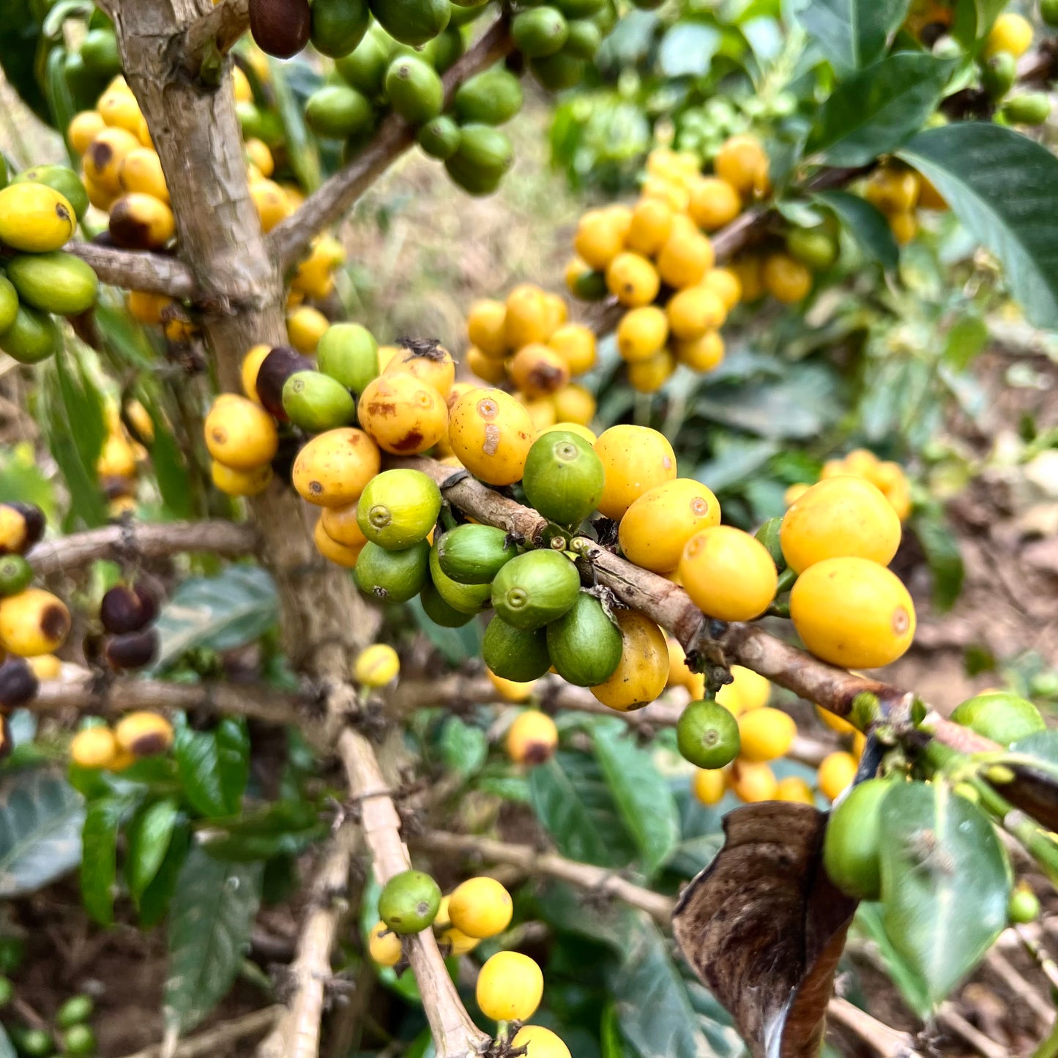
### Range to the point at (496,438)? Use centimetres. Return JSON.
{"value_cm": 16.4}

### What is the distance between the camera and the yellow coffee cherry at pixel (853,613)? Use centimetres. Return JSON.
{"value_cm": 13.6}

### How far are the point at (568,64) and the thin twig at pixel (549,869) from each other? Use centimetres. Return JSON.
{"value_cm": 20.0}

